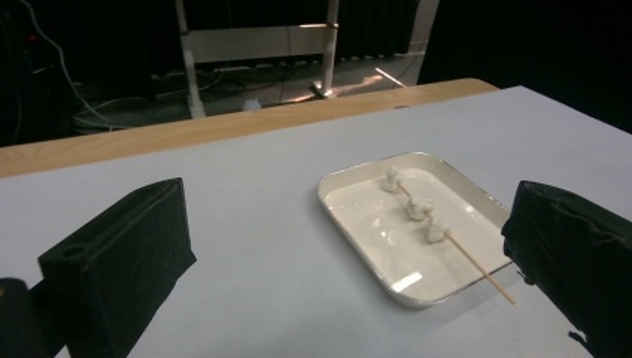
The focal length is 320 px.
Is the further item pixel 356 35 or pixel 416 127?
pixel 356 35

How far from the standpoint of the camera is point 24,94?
1152mm

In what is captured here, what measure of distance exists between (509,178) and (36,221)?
46.3 centimetres

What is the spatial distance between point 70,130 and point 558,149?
67.51 inches

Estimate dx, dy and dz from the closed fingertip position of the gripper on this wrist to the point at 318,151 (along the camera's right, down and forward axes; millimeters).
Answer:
(-7, -35, 266)

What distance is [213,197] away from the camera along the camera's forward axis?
1.000ft

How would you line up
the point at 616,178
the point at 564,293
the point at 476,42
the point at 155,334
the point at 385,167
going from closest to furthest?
the point at 564,293 < the point at 155,334 < the point at 385,167 < the point at 616,178 < the point at 476,42

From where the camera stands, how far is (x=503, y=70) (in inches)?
36.00

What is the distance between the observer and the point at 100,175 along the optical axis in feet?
1.044

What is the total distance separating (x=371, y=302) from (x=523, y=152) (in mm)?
310

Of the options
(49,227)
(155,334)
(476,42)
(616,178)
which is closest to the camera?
(155,334)

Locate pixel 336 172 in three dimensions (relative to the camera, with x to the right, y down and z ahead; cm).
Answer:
(2.0, -0.7, 31.8)

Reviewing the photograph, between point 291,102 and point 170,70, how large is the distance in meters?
0.727

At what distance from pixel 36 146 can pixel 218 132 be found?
8.20 inches

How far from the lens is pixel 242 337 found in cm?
20.6

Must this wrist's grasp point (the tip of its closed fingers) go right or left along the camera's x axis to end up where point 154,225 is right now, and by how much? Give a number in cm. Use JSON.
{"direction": "left", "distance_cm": 4.6}

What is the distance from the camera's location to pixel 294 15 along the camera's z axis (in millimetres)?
1838

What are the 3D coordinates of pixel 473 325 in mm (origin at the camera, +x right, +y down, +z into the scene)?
(109, 102, 223)

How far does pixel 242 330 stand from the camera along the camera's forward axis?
0.210m

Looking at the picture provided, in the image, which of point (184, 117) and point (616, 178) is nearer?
point (616, 178)

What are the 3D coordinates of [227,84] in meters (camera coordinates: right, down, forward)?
(-0.545, -0.584, 1.983)

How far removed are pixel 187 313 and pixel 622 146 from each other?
56.8 centimetres

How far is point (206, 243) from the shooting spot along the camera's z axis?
0.263 m

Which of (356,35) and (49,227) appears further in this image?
(356,35)

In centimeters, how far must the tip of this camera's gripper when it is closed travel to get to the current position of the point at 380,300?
15.3

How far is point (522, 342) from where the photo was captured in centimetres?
21.7

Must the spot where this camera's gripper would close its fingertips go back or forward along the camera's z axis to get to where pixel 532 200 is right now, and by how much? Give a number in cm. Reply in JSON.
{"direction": "back", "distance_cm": 3.5}
